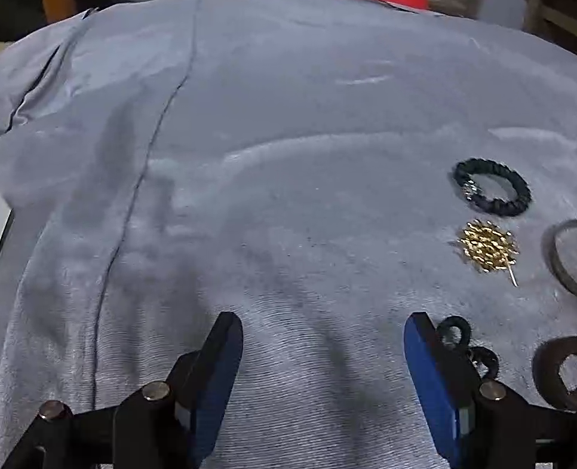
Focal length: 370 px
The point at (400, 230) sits 22.0 centimetres from the camera.
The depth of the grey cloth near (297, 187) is 25.8 centimetres.
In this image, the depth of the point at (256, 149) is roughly 29.5 centimetres.
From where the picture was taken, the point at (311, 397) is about 15.8 centimetres away.
